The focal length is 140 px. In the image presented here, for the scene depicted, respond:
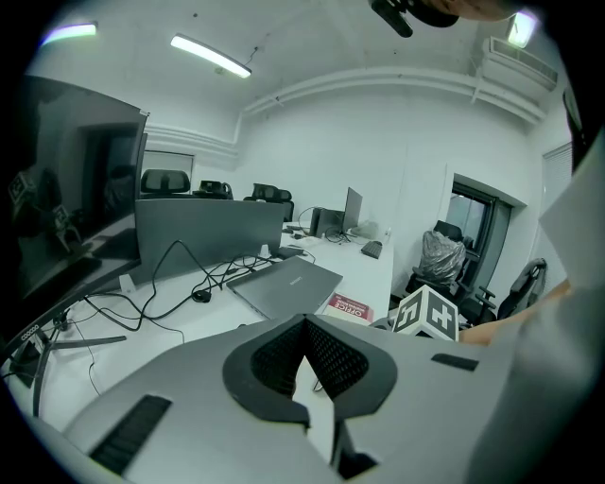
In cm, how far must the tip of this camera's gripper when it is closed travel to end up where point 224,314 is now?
31.3

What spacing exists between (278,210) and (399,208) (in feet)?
5.298

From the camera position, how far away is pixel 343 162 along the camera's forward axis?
6.136 ft

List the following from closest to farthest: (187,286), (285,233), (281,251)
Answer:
(187,286) → (281,251) → (285,233)

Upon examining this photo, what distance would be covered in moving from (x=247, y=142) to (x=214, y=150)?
0.838 metres

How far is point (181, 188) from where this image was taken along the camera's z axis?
31.66 inches

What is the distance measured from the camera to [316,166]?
6.977 feet

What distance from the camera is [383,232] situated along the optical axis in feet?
5.180

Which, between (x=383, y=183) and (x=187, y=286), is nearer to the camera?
(x=187, y=286)

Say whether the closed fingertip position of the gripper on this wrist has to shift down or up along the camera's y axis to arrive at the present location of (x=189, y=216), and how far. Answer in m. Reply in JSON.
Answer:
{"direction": "up", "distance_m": 0.137}

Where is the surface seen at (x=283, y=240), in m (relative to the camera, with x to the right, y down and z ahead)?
(-0.142, -0.018, 1.011)

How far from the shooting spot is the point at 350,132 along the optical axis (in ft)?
5.646

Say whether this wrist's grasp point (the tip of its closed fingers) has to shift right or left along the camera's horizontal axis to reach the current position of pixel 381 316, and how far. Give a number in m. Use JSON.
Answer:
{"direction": "right", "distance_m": 0.241}

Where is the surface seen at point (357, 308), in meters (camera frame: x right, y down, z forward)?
(0.169, 0.202, 0.399)

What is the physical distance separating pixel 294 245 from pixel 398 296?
169.7 cm

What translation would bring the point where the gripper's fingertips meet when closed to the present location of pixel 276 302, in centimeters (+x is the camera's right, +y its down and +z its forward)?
(-7.8, 10.7, 25.0)

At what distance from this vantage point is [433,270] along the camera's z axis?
1.217 meters

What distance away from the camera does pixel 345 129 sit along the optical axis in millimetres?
1745

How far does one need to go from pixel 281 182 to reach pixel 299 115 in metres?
1.342

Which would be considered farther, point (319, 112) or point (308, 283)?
point (319, 112)

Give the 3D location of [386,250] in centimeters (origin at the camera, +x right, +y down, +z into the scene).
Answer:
(78.0, 7.4, 122.1)

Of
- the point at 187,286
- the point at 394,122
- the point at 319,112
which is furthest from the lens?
the point at 319,112

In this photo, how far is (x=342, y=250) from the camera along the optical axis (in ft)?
3.339

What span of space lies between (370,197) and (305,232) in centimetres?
112.0

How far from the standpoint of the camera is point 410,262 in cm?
154.6

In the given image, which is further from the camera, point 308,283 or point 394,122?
point 394,122

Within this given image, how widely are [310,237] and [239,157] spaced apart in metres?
3.513
